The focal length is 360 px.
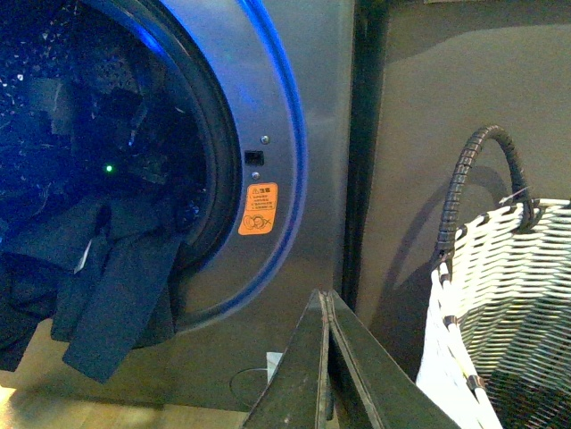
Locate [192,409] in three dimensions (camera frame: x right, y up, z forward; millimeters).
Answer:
(-154, -314, 581)

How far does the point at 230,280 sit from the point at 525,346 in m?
0.377

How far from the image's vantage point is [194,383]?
543 millimetres

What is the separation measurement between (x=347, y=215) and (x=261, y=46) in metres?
0.191

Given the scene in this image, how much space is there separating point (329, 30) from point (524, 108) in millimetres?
185

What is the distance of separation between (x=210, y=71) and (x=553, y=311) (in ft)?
1.484

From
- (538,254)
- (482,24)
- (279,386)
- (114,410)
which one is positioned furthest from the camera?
(114,410)

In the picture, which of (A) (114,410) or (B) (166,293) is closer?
(B) (166,293)

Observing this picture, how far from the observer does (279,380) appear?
2.56 inches

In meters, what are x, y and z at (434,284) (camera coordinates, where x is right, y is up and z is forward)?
(0.100, -0.044, 0.238)

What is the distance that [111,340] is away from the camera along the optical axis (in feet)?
1.245

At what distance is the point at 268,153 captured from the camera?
340mm

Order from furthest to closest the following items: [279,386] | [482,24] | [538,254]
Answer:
[538,254], [482,24], [279,386]

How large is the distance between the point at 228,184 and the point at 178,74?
112mm

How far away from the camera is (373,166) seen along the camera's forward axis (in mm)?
356

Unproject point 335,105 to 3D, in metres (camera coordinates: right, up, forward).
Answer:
(0.043, 0.099, 0.312)

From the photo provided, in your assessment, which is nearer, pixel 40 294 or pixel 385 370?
pixel 385 370

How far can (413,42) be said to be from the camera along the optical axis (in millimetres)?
297

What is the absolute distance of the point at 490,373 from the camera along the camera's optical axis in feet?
1.553

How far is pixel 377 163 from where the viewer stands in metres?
0.353

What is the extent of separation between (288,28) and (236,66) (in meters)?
0.053

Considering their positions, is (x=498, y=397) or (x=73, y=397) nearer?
(x=498, y=397)

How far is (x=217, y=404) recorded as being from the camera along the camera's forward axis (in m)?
0.569
